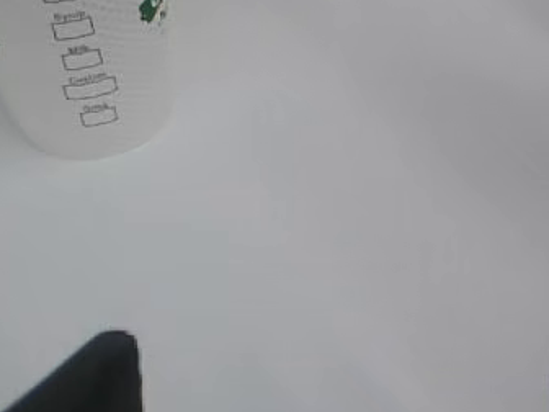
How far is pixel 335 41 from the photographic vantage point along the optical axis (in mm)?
348

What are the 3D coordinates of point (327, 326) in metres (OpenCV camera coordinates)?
(0.016, 0.037, 0.247)

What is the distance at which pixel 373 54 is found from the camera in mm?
341

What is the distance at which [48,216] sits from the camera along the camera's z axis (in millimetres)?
287

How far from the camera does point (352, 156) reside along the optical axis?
0.979 feet

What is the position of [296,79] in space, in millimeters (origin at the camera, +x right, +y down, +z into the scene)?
(9, -53, 332)

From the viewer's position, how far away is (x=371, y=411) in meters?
0.227

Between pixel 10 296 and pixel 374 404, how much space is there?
0.120m

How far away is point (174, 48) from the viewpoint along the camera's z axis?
1.155ft

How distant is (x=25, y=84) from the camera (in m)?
0.275

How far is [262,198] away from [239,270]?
0.108ft

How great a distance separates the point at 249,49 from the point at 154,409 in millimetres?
172

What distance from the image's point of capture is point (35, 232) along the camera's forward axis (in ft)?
0.925

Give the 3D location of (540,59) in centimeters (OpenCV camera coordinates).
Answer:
(11.2, -6.2, 33.2)

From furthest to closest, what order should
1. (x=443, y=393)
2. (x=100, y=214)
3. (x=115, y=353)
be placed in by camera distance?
1. (x=100, y=214)
2. (x=443, y=393)
3. (x=115, y=353)

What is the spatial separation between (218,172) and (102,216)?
1.72 inches

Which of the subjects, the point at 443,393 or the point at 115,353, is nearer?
the point at 115,353

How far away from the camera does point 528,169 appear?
0.288m

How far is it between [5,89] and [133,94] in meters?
0.043

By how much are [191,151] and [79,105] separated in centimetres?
4.5

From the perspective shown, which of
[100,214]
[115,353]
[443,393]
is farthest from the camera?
[100,214]

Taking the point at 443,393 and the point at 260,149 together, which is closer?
the point at 443,393

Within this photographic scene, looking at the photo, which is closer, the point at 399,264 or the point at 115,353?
the point at 115,353
